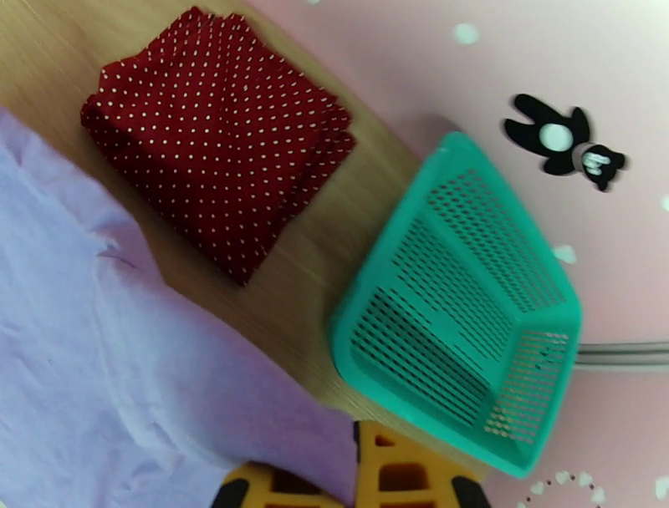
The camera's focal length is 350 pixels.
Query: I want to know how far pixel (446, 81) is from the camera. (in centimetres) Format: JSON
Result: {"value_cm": 32.1}
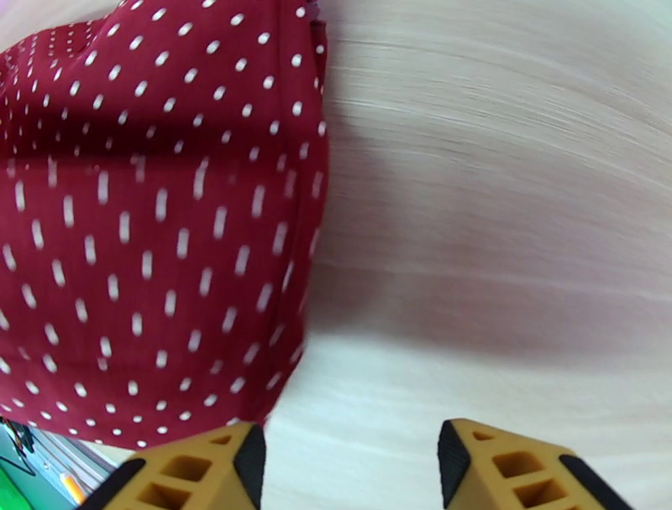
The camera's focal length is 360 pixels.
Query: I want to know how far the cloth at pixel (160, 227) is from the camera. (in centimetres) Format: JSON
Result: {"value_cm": 10.2}
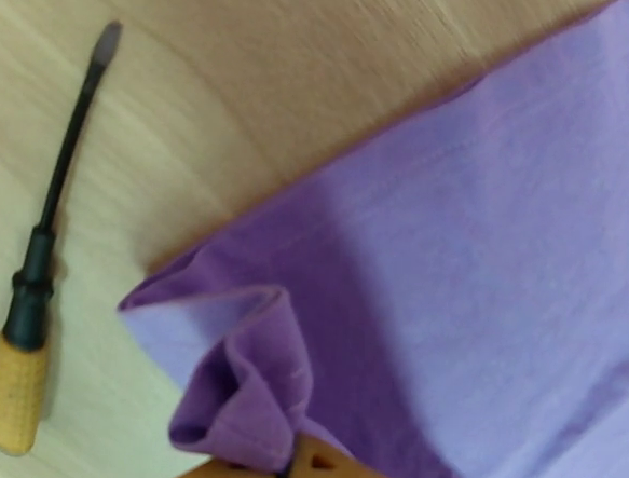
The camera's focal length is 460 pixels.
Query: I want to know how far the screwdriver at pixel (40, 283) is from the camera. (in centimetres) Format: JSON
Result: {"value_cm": 12.4}
